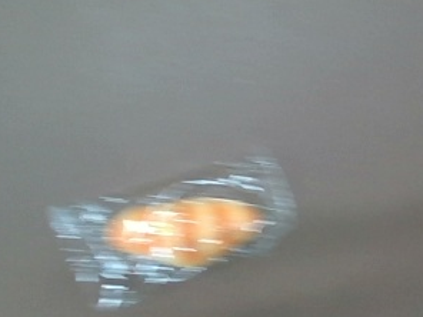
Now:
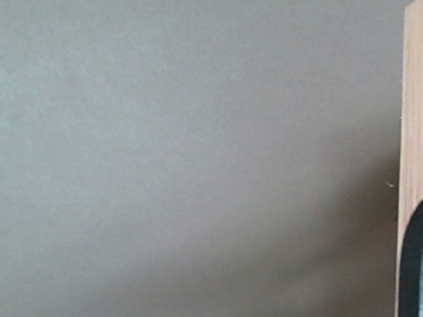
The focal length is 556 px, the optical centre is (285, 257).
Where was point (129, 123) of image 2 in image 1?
out of view
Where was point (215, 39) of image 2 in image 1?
out of view
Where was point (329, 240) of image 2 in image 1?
out of view
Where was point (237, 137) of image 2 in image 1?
out of view
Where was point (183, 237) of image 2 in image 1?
out of view
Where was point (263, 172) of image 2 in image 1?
out of view
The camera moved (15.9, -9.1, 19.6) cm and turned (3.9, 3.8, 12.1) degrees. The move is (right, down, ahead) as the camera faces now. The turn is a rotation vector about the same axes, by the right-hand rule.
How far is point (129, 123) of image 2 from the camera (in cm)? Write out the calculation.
Match in image 1: out of view, so can't triangulate
Depth ≈ 33.1 cm
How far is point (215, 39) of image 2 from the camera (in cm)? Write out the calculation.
Match in image 1: out of view, so can't triangulate
Depth ≈ 33.5 cm
